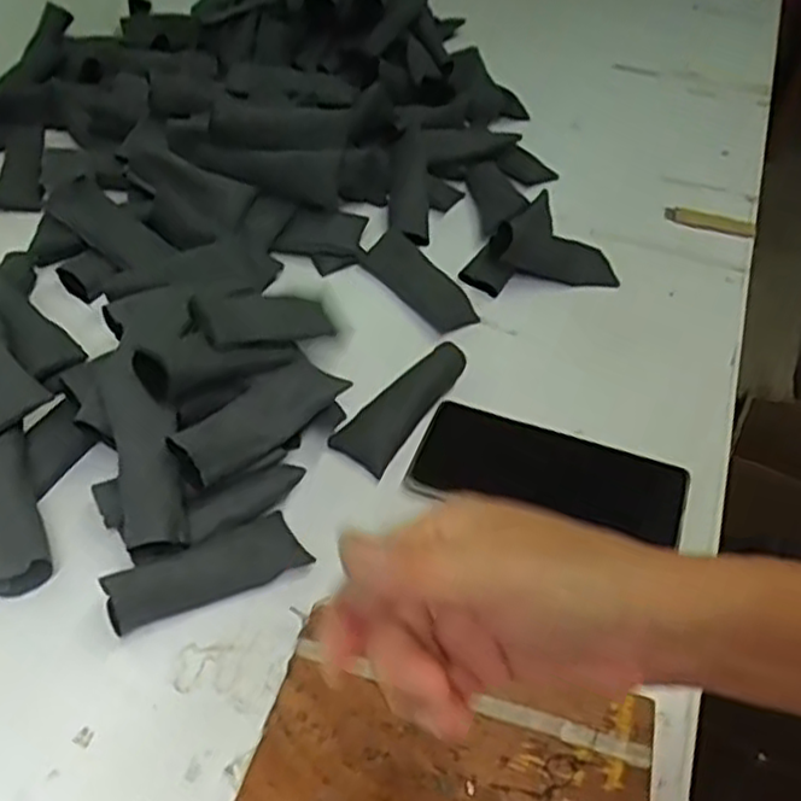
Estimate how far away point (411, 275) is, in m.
0.603
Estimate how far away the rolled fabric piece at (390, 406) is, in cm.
52.4
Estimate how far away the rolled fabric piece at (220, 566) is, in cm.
43.7
